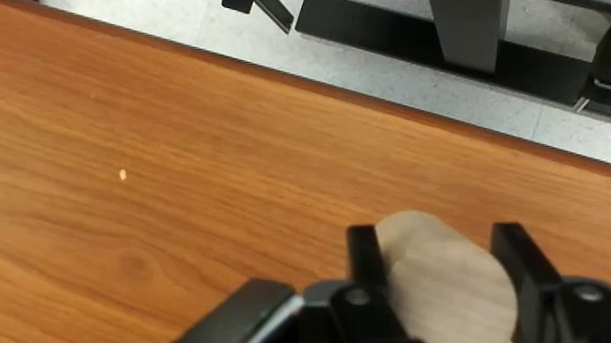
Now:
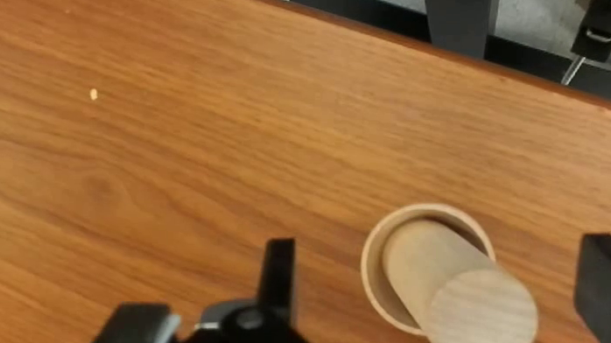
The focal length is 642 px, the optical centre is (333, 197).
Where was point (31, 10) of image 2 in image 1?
[59, 96]
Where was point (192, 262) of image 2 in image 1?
hidden
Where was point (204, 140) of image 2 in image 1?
[230, 217]
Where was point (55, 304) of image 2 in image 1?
out of view
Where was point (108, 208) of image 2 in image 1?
[143, 284]
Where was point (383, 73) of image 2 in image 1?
[398, 150]
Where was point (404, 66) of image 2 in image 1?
[418, 141]
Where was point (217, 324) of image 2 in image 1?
on the gripper
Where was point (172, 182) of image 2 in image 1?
[202, 258]
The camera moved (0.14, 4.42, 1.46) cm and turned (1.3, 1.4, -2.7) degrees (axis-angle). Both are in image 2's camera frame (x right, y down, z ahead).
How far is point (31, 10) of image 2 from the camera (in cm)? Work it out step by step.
Match in image 1: (59, 96)
Lens distortion: small
Corrected for the turn = (59, 96) rotated by (-1.3, -1.4, 2.7) degrees = (46, 97)
Shift in y = 97 - 10 = 87 px
Pixels from centre = 97 - 197 = -100 px
Depth = (focal length * move down - pixels from centre * move ahead) / shift = (642 * 4.42 - (-100) * 1.46) / 87 = (2837.64 - (-146)) / 87 = 2983.64 / 87 = 34.3 cm
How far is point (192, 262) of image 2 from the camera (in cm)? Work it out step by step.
Match in image 1: hidden, so can't triangulate
Estimated depth ≈ 31.7 cm
